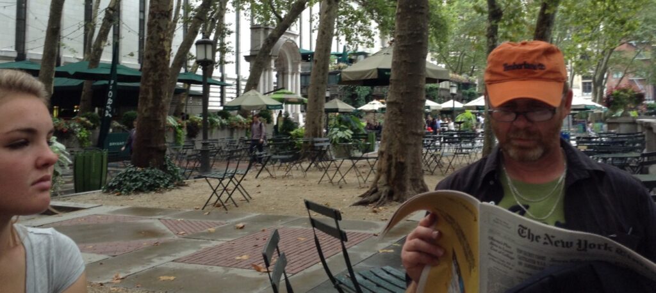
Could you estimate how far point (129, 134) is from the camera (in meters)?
18.5

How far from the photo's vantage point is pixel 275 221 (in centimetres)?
875

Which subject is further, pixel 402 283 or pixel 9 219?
pixel 402 283

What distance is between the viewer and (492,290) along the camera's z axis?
1486 millimetres

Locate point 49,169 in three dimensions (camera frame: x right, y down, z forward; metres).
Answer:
(-0.70, 0.06, 1.43)

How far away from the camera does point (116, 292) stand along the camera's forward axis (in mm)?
5051

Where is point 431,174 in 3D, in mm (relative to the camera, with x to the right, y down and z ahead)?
(2802, 755, 15359)

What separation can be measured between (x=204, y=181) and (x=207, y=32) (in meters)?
13.6

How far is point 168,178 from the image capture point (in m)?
12.9

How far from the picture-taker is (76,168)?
12359mm

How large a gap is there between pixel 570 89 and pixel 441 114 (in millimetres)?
53596

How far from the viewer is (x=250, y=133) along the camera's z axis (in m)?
28.0

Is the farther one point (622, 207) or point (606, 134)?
point (606, 134)

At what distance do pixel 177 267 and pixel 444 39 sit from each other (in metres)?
20.1

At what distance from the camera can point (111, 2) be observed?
72.3 feet

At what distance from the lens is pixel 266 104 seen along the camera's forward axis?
21031 millimetres

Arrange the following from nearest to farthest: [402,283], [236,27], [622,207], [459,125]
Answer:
[622,207] → [402,283] → [459,125] → [236,27]

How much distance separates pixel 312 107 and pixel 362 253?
1335 cm

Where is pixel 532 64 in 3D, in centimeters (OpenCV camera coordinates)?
(64, -26, 179)

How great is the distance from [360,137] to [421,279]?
15.1 metres

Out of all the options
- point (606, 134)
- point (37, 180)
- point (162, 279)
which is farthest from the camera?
point (606, 134)

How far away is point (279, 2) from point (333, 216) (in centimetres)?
2293

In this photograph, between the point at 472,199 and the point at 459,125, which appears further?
the point at 459,125
